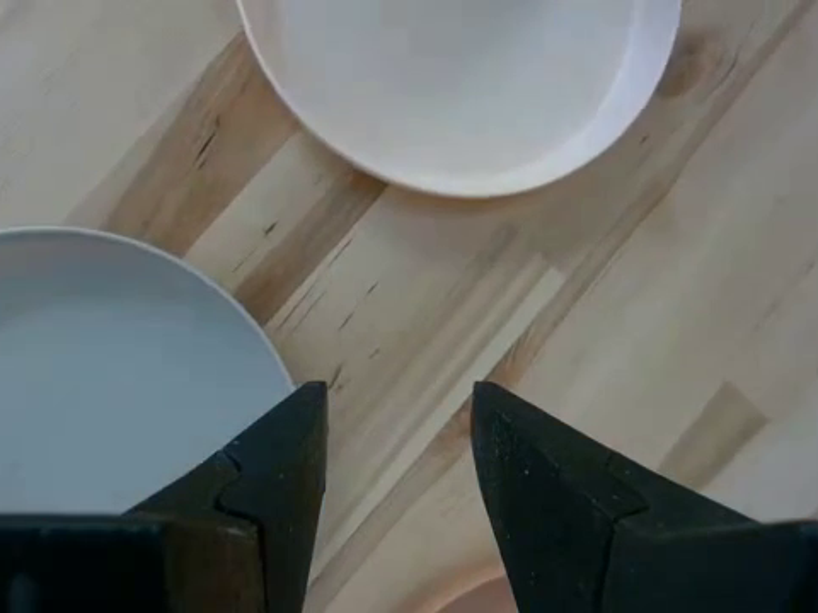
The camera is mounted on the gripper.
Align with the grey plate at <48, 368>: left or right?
My answer: left.

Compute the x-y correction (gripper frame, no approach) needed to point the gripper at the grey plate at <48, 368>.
Shift 134 millimeters left and 41 millimeters down.

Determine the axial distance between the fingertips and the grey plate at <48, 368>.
Close to 102 millimeters.

